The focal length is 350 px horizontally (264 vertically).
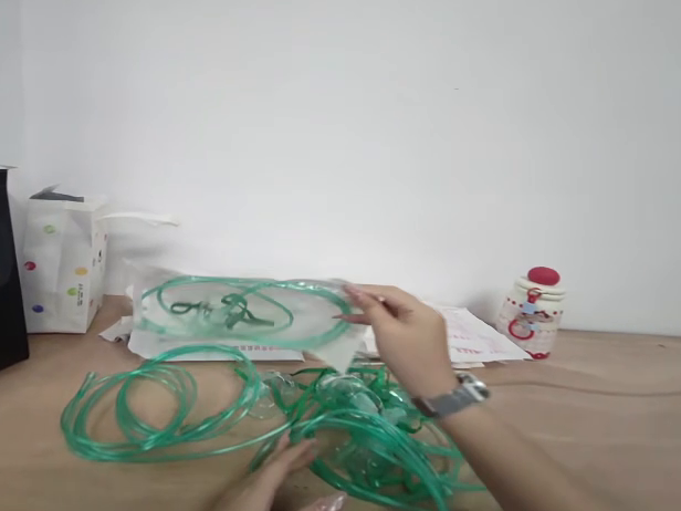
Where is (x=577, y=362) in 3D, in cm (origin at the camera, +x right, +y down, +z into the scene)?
(35.5, 20.8, 69.0)

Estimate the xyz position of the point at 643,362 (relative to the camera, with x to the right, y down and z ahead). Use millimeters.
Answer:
(472, 213, 738)

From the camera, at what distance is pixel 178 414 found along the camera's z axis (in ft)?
1.312

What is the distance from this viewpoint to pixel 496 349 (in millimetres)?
613

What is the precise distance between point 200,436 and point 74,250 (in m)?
0.336

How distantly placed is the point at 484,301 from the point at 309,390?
451 millimetres

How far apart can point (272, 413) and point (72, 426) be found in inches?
8.27

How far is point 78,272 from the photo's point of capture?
44.7 centimetres

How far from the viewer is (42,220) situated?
40.6cm

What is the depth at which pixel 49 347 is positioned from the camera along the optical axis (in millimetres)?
451

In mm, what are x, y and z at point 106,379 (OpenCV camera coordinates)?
(-273, 193, 402)

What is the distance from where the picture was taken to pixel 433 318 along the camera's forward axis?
0.320 m

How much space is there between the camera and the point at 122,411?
15.40 inches

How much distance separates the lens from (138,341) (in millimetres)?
464

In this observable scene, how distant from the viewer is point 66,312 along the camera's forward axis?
463mm

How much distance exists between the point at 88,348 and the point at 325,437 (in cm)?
34.1
